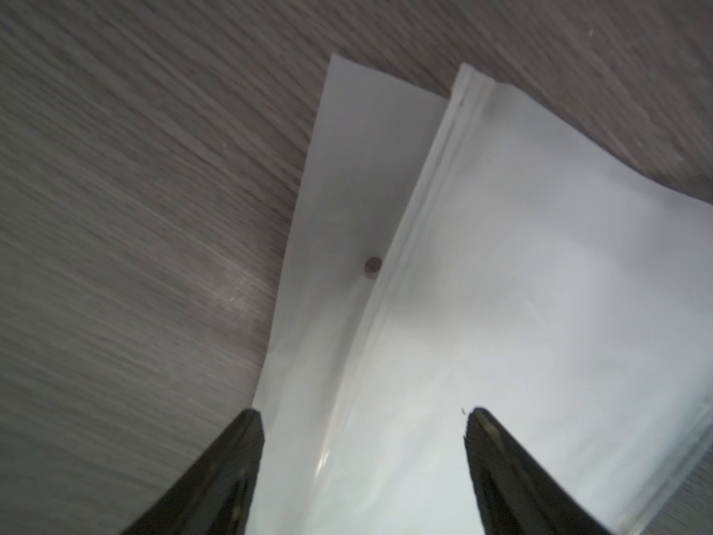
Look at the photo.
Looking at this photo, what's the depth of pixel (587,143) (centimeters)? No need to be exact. 10 cm
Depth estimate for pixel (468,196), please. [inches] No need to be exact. 4 in
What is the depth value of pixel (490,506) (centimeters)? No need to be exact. 8 cm
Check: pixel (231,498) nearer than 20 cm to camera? yes
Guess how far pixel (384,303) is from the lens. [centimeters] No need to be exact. 11 cm
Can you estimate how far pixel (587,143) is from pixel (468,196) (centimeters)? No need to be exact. 4 cm
